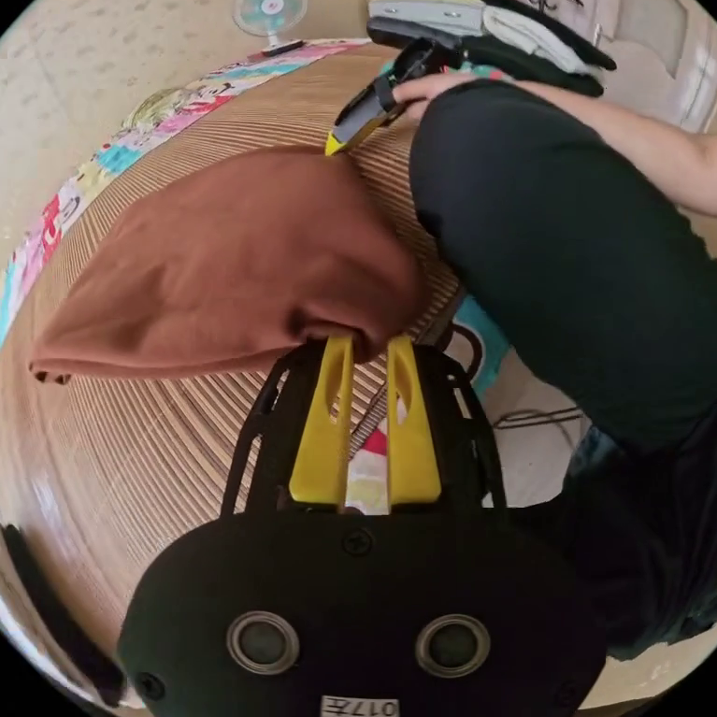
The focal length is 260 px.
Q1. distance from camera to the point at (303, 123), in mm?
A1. Roughly 398 millimeters.

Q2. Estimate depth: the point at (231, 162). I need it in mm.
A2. It's roughly 276 millimeters from the lens.

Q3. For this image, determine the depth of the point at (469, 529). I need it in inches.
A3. Roughly 2.0 inches.

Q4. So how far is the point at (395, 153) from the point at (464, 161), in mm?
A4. ~253 millimeters

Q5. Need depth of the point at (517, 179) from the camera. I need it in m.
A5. That's 0.135 meters.

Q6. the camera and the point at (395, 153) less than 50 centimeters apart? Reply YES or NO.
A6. YES.

